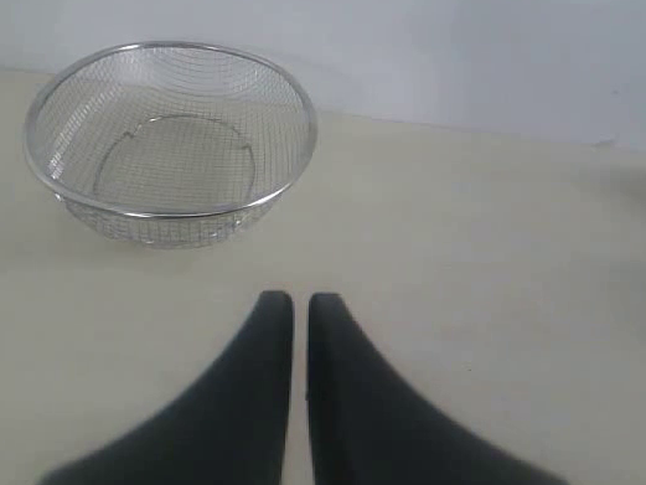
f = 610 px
- sensor-to-spot at pixel (191, 32) distance: 62.3 cm.
- range to the spot at pixel (569, 324): 42.5 cm.
- the spot at pixel (179, 133) → the spot at pixel (294, 253) length: 20.6 cm.
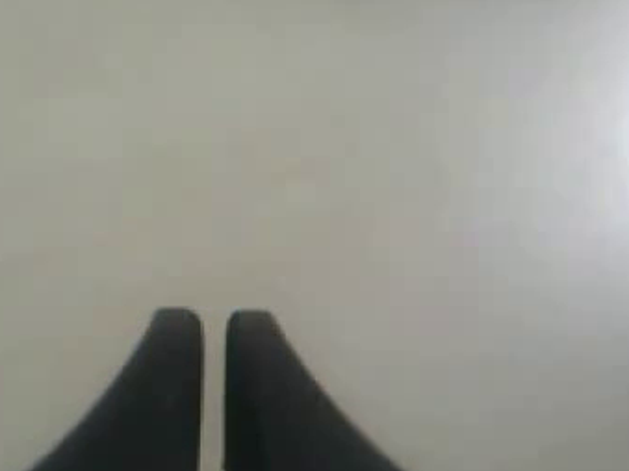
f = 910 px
- sensor-to-spot at pixel (546, 158) distance: 49.5 cm.
- range to the spot at pixel (475, 188): 46.0 cm.
- the spot at pixel (475, 188) → the spot at pixel (282, 227) length: 11.9 cm.
